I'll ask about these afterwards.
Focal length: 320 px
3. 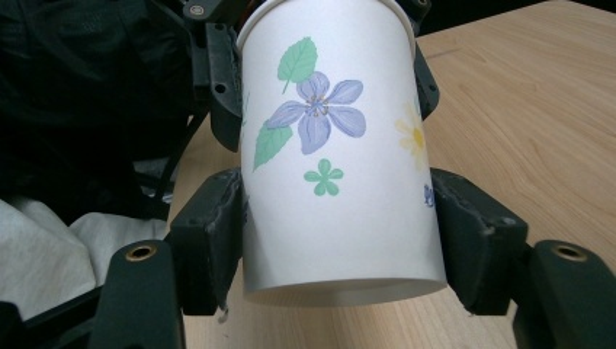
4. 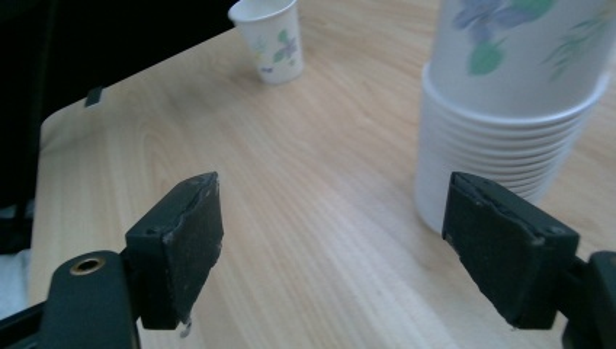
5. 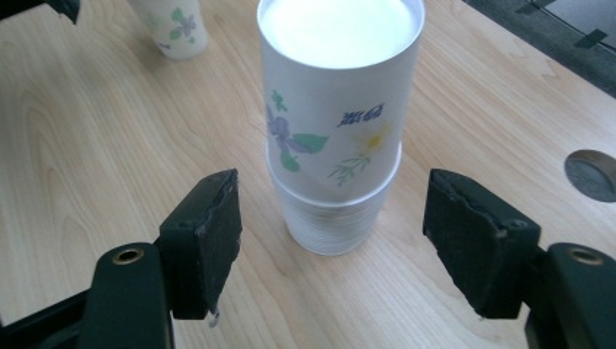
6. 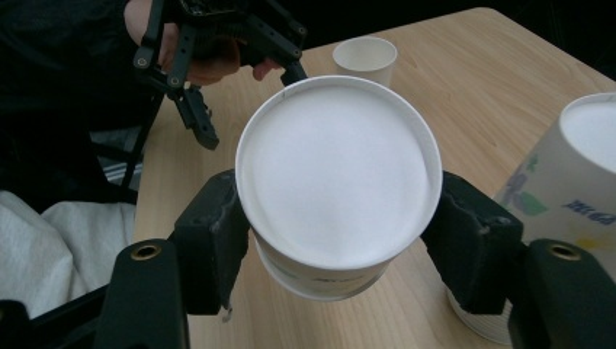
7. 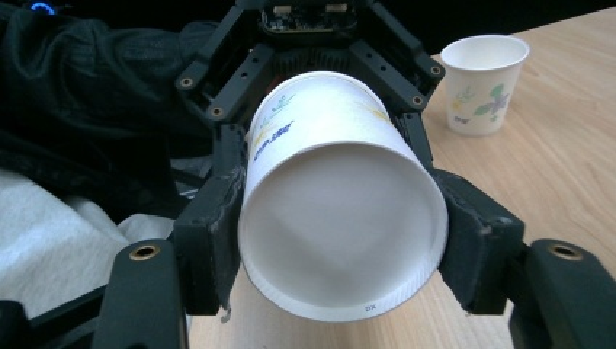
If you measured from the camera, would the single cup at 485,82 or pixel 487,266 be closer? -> Pixel 487,266.
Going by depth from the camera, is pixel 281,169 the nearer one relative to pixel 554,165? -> Yes.
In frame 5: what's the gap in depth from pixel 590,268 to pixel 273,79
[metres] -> 0.047 meters.
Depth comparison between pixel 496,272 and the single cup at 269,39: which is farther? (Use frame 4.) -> The single cup at 269,39.
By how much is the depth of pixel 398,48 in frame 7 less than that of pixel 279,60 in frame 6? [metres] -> 0.095 meters.
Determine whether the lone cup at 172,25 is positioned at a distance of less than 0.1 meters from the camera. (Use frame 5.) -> No.
